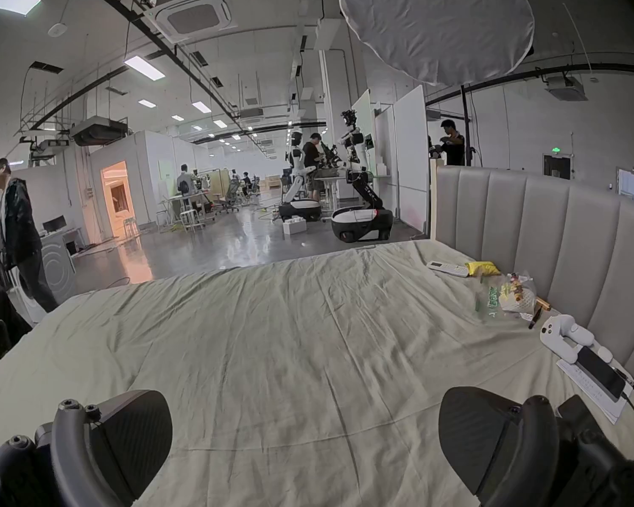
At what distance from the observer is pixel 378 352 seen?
0.445 metres

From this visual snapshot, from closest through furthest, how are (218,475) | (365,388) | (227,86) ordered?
(218,475) < (365,388) < (227,86)

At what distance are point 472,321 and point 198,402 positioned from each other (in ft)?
1.993

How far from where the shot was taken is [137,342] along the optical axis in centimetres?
49.6

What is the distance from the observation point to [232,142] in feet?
20.849

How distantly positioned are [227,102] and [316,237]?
20.284 feet

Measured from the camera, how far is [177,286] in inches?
32.46

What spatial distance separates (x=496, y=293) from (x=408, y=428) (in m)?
0.496

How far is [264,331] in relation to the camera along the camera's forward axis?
53.9cm

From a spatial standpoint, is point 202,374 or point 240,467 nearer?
point 240,467

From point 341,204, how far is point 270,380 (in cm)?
453.1

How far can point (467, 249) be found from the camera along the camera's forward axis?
844 millimetres

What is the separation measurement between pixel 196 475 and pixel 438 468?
33.4 cm

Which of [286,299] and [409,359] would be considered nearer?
[409,359]

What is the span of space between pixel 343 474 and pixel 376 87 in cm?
741.9

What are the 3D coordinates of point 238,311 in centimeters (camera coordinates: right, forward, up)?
(-21.9, 63.3, -15.9)

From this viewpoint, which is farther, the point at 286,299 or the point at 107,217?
the point at 107,217

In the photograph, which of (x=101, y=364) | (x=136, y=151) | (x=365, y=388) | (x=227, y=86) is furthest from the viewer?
(x=227, y=86)

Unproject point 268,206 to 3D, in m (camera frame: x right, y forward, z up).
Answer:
(-1.230, 5.998, 1.218)

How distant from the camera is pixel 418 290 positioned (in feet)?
2.147

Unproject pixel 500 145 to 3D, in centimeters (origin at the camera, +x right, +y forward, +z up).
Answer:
(517.6, 514.3, 318.8)

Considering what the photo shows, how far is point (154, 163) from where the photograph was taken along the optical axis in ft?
18.165

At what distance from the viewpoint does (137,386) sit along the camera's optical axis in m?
0.353
